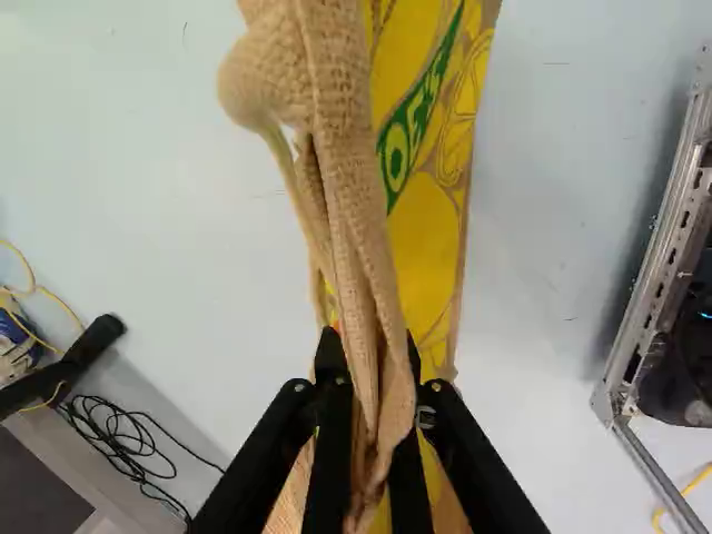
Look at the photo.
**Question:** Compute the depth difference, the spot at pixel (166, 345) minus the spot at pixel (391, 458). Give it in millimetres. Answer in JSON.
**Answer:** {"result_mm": 595}

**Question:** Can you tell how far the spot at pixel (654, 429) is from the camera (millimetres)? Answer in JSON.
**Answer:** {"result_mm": 521}

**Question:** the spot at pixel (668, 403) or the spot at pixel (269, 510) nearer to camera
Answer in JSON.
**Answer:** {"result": "spot at pixel (269, 510)"}

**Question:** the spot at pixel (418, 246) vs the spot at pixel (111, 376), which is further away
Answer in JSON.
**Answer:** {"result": "spot at pixel (111, 376)"}

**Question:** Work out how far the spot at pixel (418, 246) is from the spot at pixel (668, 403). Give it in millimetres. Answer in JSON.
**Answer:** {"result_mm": 476}

